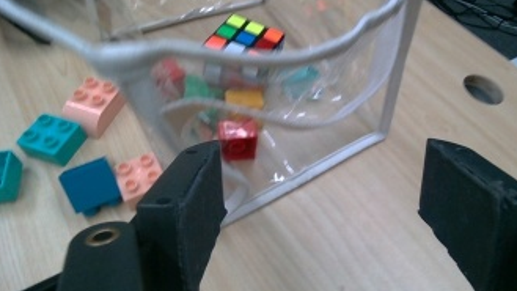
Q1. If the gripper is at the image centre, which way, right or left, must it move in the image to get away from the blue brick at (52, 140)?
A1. Right

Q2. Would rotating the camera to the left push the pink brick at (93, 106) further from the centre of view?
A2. No

